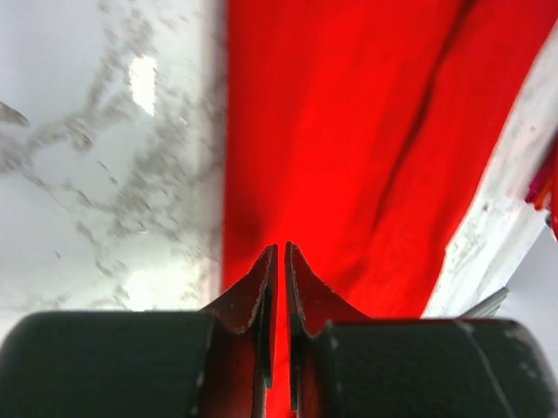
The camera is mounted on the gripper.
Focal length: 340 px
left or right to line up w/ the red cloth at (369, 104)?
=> right
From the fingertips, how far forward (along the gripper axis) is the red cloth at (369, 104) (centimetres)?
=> 6.7 cm
